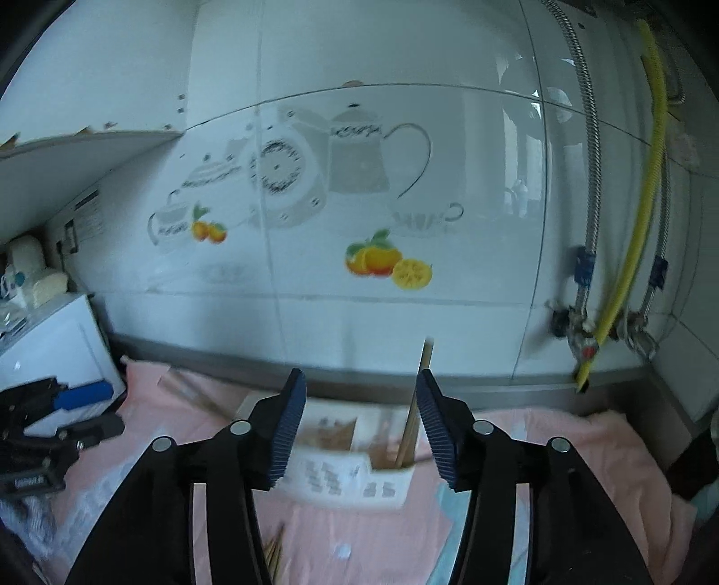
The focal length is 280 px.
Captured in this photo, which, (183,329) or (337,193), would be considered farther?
(183,329)

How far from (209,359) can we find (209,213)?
0.241 meters

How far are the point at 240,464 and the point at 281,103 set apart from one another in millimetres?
337

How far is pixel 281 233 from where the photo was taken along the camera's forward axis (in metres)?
0.316

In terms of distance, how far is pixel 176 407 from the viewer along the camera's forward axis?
43.5cm

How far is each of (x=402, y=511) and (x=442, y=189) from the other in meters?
0.386

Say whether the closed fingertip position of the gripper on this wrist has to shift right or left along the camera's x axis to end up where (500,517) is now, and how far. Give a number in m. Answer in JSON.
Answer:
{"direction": "right", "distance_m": 0.031}

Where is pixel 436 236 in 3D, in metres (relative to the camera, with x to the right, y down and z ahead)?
(0.084, -0.076, 0.286)

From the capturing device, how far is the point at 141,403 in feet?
1.403

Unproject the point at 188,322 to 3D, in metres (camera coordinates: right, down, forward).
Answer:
(-0.293, 0.028, 0.412)

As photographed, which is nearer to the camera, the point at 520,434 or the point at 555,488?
the point at 555,488

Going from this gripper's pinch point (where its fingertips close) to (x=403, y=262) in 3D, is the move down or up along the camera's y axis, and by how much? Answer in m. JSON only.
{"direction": "up", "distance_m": 0.086}

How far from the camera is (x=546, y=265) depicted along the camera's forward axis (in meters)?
0.271

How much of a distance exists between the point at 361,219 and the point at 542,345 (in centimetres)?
28.8

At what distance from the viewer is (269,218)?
12.23 inches

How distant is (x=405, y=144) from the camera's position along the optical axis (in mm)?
249

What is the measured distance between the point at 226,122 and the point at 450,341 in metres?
0.402

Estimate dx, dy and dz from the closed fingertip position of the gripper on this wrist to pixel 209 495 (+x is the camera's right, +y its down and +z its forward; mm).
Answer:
(-37, 9, -81)

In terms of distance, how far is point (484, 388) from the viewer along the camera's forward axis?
331mm

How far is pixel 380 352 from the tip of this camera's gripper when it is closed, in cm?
23.6

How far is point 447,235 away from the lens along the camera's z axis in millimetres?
283

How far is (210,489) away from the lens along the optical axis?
0.050m

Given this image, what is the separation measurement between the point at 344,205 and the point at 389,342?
17.8cm

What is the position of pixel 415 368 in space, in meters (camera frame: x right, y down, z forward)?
(0.077, 0.084, 0.364)

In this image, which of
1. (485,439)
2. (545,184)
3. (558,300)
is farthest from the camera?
(558,300)

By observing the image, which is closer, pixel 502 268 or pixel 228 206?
pixel 502 268

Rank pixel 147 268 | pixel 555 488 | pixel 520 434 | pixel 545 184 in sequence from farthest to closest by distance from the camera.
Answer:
pixel 147 268
pixel 520 434
pixel 545 184
pixel 555 488
